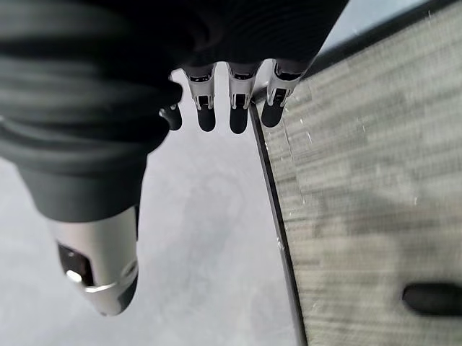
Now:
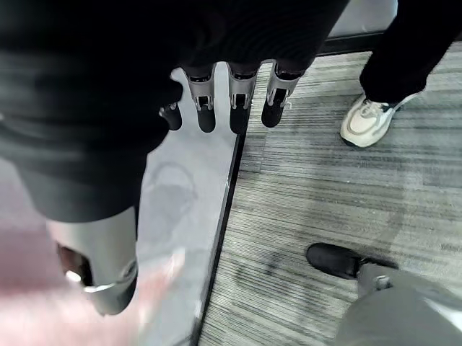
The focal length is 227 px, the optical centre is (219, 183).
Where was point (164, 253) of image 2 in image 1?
out of view
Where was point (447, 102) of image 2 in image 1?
out of view
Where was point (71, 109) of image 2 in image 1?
on the gripper
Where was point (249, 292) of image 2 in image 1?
out of view
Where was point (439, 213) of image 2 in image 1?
out of view
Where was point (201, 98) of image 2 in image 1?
on the gripper
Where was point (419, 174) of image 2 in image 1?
out of view
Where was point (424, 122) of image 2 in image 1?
out of view
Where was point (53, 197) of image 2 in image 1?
on the gripper
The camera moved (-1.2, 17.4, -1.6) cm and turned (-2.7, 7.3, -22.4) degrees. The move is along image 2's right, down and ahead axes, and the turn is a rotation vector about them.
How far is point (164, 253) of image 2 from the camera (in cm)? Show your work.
In image 1: out of view, so can't triangulate
Depth by eye ≈ 47.1 cm
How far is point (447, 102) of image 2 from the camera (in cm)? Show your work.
In image 1: out of view, so can't triangulate
Depth by eye ≈ 55.9 cm
